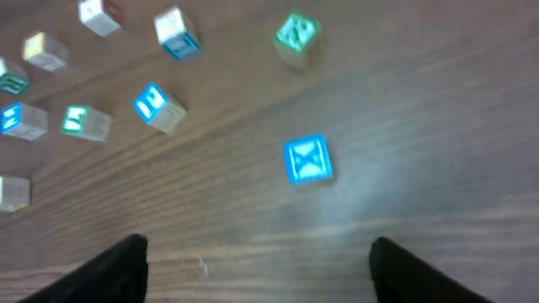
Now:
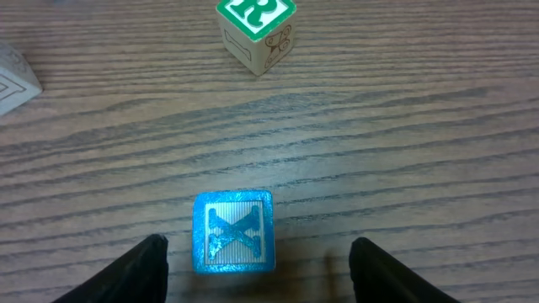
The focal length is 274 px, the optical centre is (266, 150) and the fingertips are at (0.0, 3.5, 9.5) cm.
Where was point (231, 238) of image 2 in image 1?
[306, 163]
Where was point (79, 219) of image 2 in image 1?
[224, 176]
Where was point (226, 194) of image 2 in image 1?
[299, 141]
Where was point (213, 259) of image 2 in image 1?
[299, 176]
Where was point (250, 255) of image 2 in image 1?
[317, 169]
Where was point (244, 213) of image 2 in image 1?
[310, 148]
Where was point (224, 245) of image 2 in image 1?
[303, 167]
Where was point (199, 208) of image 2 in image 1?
[286, 151]
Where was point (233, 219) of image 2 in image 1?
[305, 152]
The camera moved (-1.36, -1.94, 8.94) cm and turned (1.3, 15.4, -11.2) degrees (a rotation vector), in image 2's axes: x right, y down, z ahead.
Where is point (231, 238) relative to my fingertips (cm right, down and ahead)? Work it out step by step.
Match in image 1: (306, 163)
Lens distortion: small
Corrected for the turn = (306, 163) rotated by (-1.3, -15.4, 11.2) degrees = (228, 170)
Parallax in y = 170 - 238 = -68 px
Pixels from centre = 170 - 150 = 20 px
Depth = (focal length * move down - pixels from centre * move ahead) / parallax = (274 * (-1.94) - 20 * 8.94) / (-68) = (-531.56 - 178.8) / (-68) = -710.36 / (-68) = 10.4 cm
Right of the camera = (x - centre x) * depth / focal length = (231 - 266) * 10.4 / 274 = -1.3 cm
Down from the camera = (y - centre y) * depth / focal length = (238 - 150) * 10.4 / 274 = 3.3 cm
Offset = (right, down, depth) - fingertips = (-1.3, 3.3, 10.4) - (0.0, 3.5, 9.5) = (-1.3, -0.2, 0.9) cm
Between the fingers? maybe
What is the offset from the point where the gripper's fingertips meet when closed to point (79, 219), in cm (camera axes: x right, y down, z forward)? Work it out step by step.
Match in image 1: (224, 176)
Lens distortion: small
Corrected for the turn = (224, 176) rotated by (-1.3, -15.4, 11.2) degrees = (138, 168)
Parallax in x = 138 - 79 = 59 px
Pixels from centre = 138 - 266 = -128 px
Depth = (focal length * move right - pixels from centre * move ahead) / parallax = (274 * (-1.36) - (-128) * 8.94) / 59 = (-372.64 - (-1144.32)) / 59 = 771.68 / 59 = 13.1 cm
Right of the camera = (x - centre x) * depth / focal length = (79 - 266) * 13.1 / 274 = -8.9 cm
Down from the camera = (y - centre y) * depth / focal length = (219 - 150) * 13.1 / 274 = 3.3 cm
Offset = (right, down, depth) - fingertips = (-8.9, 3.3, 13.1) - (0.0, 3.5, 9.5) = (-8.9, -0.2, 3.6) cm
Between the fingers? no
